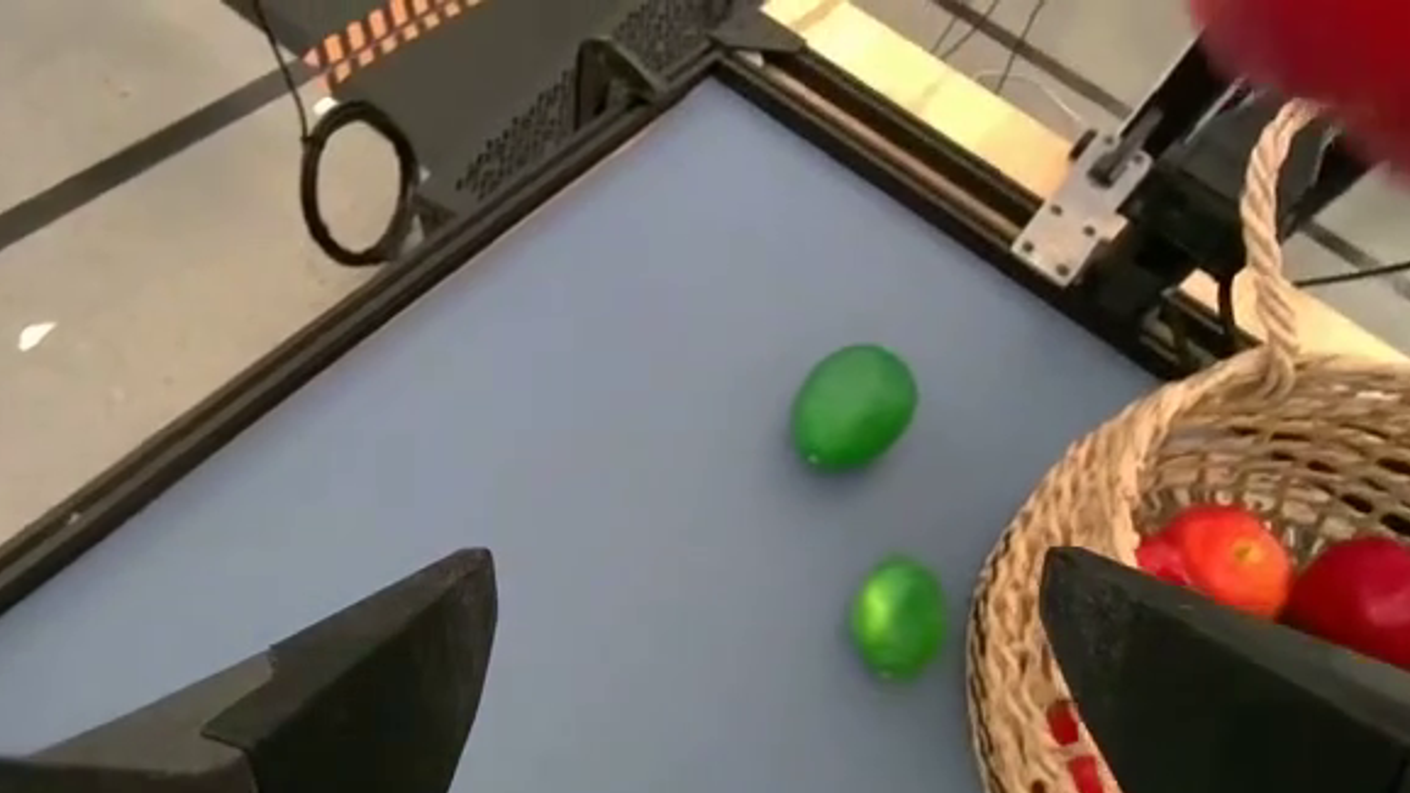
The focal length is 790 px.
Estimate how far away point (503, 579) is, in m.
0.44
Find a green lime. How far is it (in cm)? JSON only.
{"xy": [852, 411], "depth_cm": 46.4}
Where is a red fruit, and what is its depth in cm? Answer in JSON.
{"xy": [1233, 564], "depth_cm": 42.4}
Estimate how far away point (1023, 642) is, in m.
0.36
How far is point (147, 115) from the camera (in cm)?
162.2
